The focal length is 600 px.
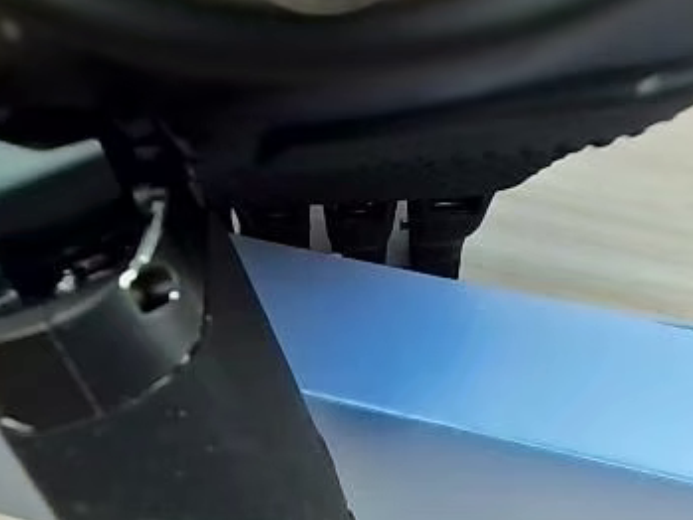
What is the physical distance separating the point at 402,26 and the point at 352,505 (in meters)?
0.11

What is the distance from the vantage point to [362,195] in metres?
0.08

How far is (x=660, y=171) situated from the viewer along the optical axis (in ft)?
0.57

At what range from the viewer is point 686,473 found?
3.89 inches

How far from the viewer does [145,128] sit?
0.189 ft

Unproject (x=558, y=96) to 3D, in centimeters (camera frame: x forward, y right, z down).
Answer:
(5.9, 1.9, -1.4)

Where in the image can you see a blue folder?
(610, 463)

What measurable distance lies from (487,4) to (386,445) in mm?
77

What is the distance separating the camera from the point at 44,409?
5.3 centimetres

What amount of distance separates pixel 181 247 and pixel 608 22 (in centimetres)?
4.1

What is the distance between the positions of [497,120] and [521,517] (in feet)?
0.31

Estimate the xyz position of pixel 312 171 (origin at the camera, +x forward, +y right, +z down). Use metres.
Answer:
(0.069, -0.004, -0.010)

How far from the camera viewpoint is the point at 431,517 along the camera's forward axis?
0.14m

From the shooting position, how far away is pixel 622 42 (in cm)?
5.5

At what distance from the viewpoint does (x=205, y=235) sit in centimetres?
6.5
